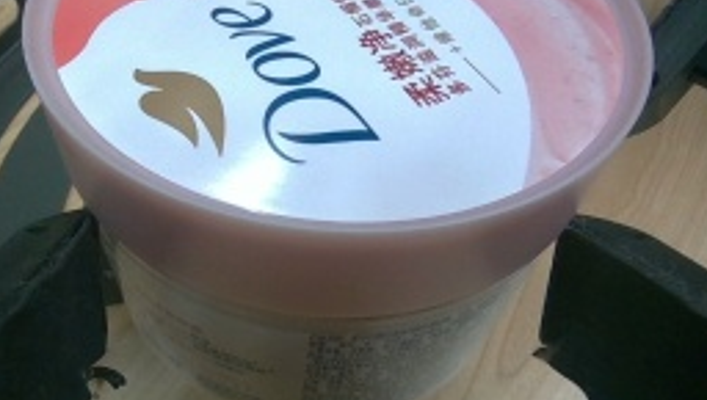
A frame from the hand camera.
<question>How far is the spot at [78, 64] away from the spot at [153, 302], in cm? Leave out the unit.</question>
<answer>3.6</answer>
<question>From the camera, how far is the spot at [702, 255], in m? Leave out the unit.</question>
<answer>0.221</answer>
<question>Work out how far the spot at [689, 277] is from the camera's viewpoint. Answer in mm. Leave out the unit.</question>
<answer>75</answer>
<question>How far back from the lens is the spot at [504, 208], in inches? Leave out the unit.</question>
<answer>2.6</answer>
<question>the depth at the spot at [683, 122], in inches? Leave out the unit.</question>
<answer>10.1</answer>
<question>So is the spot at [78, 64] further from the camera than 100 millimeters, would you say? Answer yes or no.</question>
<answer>no</answer>
